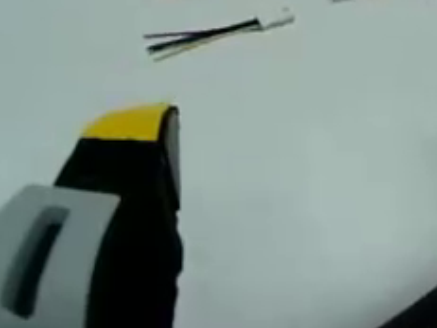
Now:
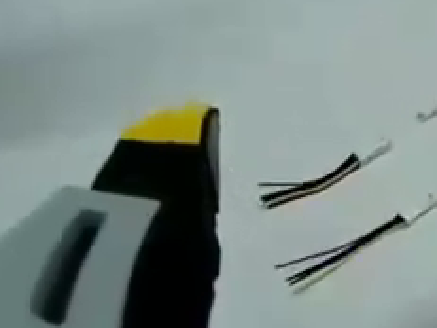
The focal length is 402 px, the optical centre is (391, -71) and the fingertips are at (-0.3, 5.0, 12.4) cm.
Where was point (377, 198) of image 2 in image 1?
[243, 3]
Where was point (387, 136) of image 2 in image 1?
out of view
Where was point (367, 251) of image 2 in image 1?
[224, 40]
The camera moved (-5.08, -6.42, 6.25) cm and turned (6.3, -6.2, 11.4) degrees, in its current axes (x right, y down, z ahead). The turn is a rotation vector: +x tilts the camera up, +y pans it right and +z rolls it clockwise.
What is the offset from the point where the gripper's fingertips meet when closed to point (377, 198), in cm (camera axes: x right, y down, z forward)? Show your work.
Match in image 1: (243, 3)
Lens distortion: too large to triangulate
Depth by eye ≈ 20.3 cm
Right of the camera ≈ -0.8 cm
Down from the camera ≈ 16.2 cm
Offset = (right, down, depth) − fingertips = (-0.8, 16.2, 20.3) − (-0.3, 5.0, 12.4) = (-0.5, 11.2, 7.9) cm
Between the fingers? no
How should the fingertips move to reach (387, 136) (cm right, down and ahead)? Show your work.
Match in image 1: out of view, so can't triangulate
Depth by eye ≈ 24.9 cm
Right of the camera ≈ -0.2 cm
Down from the camera ≈ 14.1 cm
Offset = (right, down, depth) − fingertips = (-0.2, 14.1, 24.9) − (-0.3, 5.0, 12.4) = (0.1, 9.1, 12.5) cm
Between the fingers? no
